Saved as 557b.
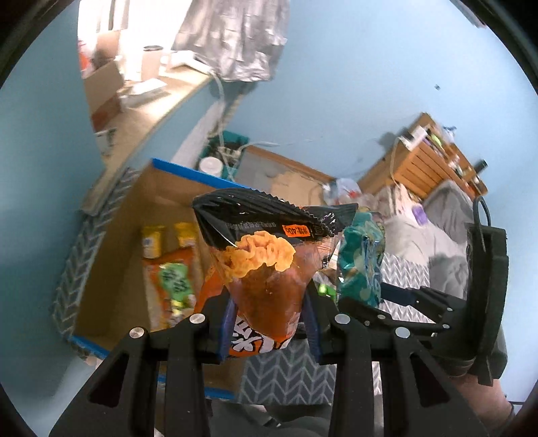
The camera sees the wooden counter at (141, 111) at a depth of 17 in.
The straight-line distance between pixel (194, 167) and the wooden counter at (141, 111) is 29 in.
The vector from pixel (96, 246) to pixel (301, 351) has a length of 17 in.
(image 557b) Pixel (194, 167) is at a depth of 46 in.
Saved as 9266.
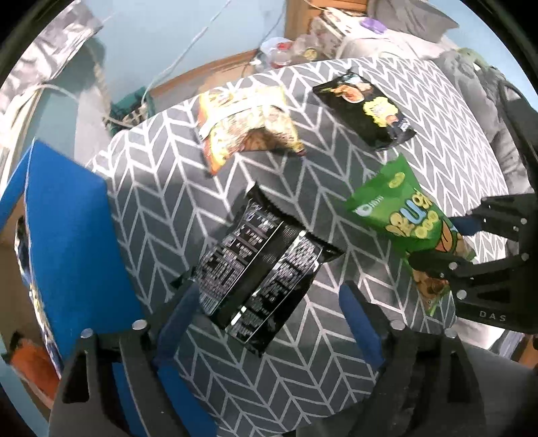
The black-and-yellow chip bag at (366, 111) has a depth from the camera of 7 in.
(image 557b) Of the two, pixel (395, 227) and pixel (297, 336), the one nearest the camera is pixel (297, 336).
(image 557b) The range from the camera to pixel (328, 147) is 53 in.
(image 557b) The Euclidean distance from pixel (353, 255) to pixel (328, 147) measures 54 in.
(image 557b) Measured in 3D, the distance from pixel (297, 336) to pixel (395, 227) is 40 in.
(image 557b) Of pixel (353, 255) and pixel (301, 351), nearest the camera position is pixel (353, 255).
